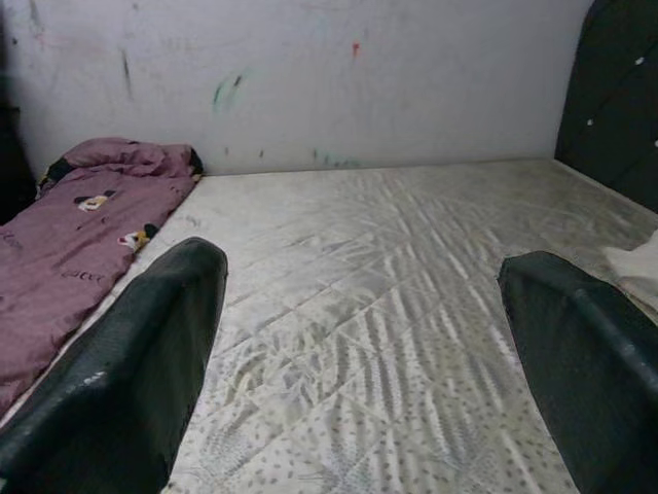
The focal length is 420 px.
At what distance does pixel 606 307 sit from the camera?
0.234ft

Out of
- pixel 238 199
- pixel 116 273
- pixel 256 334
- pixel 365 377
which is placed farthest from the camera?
pixel 238 199

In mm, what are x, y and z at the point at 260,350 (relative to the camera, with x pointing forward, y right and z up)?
(689, -113, -181)

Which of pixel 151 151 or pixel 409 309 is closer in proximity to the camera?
pixel 409 309

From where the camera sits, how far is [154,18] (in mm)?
1277

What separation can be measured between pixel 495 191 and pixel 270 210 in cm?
66.9

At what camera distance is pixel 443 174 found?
4.581 feet

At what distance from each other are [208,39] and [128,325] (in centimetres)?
144.4

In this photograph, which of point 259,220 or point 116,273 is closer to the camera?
point 116,273

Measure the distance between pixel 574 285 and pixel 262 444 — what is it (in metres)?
0.539

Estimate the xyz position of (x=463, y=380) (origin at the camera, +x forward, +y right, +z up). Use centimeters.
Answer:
(61.4, 19.7, -20.5)

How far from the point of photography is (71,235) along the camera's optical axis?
41.00 inches

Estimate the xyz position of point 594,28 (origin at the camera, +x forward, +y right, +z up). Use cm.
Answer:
(125.2, 79.4, 63.3)

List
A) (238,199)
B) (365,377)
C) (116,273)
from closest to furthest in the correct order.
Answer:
1. (365,377)
2. (116,273)
3. (238,199)

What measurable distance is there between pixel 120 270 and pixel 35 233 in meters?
0.333

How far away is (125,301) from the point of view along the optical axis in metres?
0.070

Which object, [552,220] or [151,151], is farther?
[151,151]

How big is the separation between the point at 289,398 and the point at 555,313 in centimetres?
56.9

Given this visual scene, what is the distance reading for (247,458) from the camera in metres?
0.520

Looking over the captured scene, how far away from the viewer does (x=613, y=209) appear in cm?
111.4

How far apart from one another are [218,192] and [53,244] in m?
0.474

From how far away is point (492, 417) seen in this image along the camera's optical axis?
557 mm

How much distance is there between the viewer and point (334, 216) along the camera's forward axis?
113.6 cm
